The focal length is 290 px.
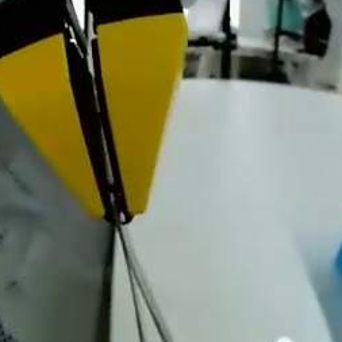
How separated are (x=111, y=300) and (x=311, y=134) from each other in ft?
1.29

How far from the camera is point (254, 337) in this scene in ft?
0.47

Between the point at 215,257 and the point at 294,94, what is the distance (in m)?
0.59

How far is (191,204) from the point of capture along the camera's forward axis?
10.17 inches

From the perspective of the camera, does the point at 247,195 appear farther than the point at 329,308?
Yes

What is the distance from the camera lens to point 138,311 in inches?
6.22

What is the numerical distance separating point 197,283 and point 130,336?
59 mm

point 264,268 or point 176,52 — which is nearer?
point 176,52

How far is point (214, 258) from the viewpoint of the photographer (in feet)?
0.66

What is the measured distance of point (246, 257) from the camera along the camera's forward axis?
20.1 cm

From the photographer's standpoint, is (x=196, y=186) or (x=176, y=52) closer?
(x=176, y=52)

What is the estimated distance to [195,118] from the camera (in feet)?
1.50

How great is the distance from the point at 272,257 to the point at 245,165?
14.1cm

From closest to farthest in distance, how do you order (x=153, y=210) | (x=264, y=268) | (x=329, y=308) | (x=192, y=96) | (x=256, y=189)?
(x=329, y=308), (x=264, y=268), (x=153, y=210), (x=256, y=189), (x=192, y=96)

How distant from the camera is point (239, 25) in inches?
146.23

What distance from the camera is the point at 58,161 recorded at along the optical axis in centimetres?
6.2

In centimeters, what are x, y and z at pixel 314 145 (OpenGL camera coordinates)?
(21.0, 4.8, -38.9)

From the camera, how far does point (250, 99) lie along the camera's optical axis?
1.890 ft

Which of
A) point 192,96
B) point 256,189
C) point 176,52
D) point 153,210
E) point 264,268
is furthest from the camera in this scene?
point 192,96

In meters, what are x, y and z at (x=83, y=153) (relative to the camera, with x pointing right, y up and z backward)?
(-0.019, 0.004, -0.062)

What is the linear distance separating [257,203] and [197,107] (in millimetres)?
289

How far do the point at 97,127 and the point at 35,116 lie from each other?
0.050 ft

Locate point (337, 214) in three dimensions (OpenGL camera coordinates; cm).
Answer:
(16.4, -3.4, -24.8)
